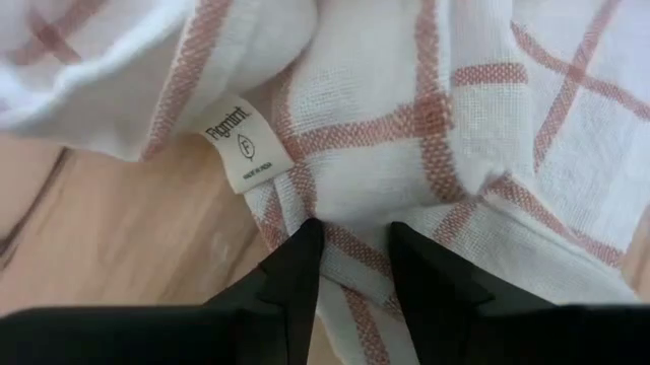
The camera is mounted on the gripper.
### Quick one: lateral offset from the jaws to the small white label at [241, 142]? Report lengths in m. Leave out the unit. Positive means right.
-0.04

